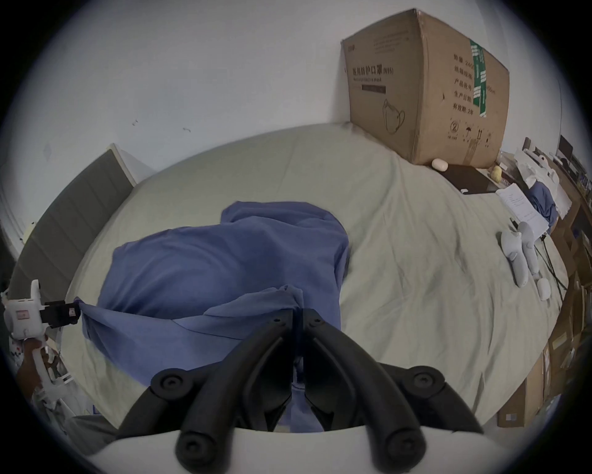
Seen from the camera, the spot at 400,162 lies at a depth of 43 cm.
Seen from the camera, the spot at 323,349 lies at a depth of 7 cm.
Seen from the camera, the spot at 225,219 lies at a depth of 34 cm.
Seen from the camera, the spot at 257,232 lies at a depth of 26 cm.
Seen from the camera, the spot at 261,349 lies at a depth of 7 cm.
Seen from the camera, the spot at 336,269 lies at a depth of 23 cm.
